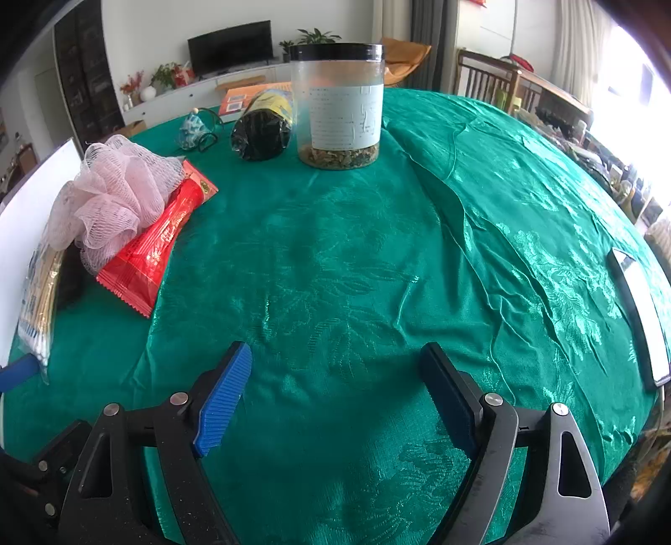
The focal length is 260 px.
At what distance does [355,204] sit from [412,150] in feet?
0.400

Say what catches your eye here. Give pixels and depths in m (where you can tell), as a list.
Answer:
- phone (638, 306)
- pink mesh bath sponge (111, 201)
- black lid (337, 52)
- red packet (159, 245): 0.141 m

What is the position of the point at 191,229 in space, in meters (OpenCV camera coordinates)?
(-0.109, -0.038, 0.179)

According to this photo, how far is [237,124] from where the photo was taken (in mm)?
206

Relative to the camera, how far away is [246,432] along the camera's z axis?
0.097 metres

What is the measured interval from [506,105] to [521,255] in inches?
79.05

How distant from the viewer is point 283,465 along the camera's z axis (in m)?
0.088

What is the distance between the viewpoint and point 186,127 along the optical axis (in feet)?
0.853

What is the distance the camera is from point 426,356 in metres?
0.105

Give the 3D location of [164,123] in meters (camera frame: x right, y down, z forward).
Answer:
(-0.367, -0.339, 0.407)

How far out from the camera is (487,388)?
0.104m

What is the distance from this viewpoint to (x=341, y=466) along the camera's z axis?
0.088 meters

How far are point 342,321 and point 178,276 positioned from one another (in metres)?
0.111

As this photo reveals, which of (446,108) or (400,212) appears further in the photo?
(446,108)

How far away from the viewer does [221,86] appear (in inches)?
71.77

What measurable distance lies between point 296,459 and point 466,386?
0.244ft

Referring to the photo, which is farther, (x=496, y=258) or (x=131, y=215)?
(x=496, y=258)

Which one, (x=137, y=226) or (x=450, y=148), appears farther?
(x=450, y=148)
